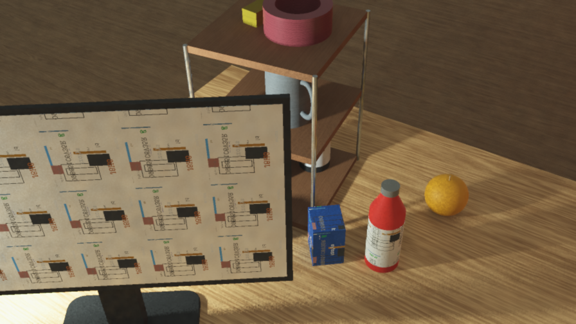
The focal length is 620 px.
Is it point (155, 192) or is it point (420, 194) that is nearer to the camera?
point (155, 192)

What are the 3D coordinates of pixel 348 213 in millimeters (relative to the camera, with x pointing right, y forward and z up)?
(116, 1198, -100)

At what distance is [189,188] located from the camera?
0.785 meters

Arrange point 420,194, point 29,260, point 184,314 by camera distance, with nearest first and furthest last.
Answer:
point 29,260, point 184,314, point 420,194

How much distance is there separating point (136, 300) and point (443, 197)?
1.878 ft

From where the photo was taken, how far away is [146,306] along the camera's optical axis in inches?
40.42

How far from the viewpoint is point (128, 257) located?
86.2 cm

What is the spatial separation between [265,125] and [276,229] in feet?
0.574

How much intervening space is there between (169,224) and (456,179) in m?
0.582

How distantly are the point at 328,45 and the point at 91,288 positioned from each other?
0.523m

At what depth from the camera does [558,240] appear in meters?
1.138

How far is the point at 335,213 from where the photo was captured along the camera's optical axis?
1.076 m

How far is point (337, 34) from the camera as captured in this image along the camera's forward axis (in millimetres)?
1038

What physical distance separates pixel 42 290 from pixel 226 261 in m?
0.273

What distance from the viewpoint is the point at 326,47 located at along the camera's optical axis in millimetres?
1004

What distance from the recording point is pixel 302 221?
1.166m

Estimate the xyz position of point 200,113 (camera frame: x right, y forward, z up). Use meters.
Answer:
(-0.101, 0.712, 0.056)

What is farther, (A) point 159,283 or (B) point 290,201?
(A) point 159,283

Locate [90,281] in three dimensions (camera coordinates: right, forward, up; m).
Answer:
(-0.283, 0.891, -0.172)

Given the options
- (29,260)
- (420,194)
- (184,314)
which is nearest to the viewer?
(29,260)

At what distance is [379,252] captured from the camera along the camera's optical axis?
3.457ft

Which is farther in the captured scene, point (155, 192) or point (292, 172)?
point (292, 172)

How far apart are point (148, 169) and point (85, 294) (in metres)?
0.408
